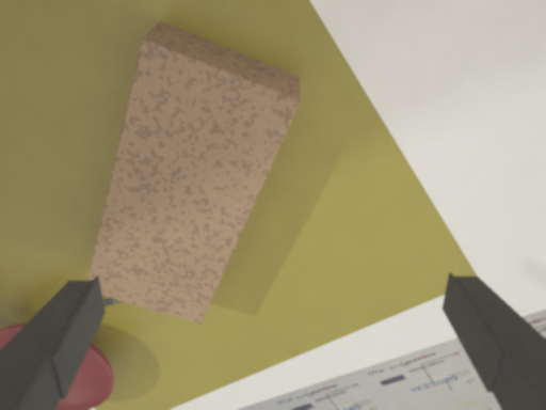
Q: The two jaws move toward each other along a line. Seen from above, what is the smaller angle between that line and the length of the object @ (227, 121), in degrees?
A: Approx. 69°.
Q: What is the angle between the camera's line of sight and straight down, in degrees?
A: Approx. 34°.
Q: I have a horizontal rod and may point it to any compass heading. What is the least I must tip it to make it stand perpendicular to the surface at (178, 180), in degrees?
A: Approx. 90°.
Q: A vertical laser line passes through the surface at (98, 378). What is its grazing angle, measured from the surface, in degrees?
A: Approx. 50°.
